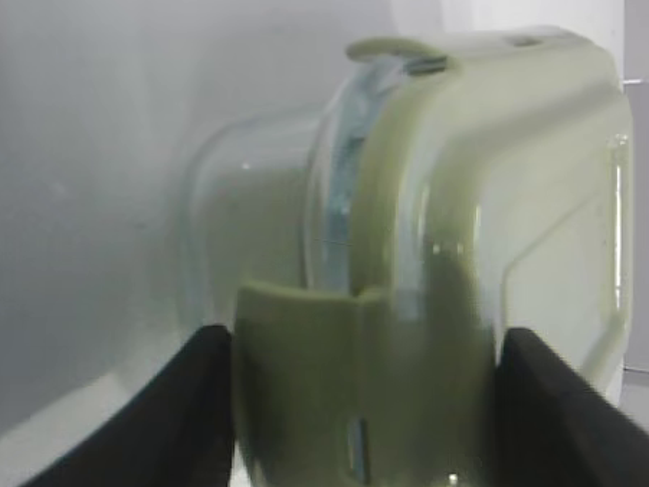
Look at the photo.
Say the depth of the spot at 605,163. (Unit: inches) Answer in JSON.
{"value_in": 6.7}
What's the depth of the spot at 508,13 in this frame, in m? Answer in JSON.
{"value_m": 0.297}
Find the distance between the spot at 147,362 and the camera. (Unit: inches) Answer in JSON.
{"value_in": 5.4}
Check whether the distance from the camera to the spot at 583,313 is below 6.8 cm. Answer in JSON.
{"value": false}
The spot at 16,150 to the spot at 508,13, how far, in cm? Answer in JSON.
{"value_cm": 24.1}
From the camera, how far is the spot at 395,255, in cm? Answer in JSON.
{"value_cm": 9.5}
